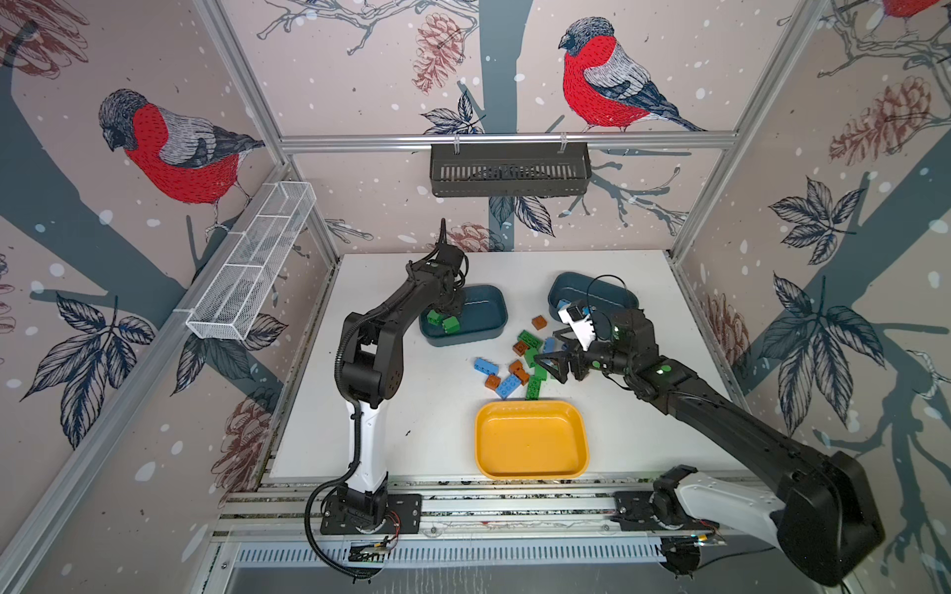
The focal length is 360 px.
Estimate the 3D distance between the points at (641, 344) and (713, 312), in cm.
64.2
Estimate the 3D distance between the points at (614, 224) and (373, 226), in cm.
81.5
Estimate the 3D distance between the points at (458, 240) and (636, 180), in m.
0.597
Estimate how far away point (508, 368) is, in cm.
95.3
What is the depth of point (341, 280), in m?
1.213
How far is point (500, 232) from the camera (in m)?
1.235
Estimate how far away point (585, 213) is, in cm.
118.9
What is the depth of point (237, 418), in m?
0.811
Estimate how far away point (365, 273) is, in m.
1.225
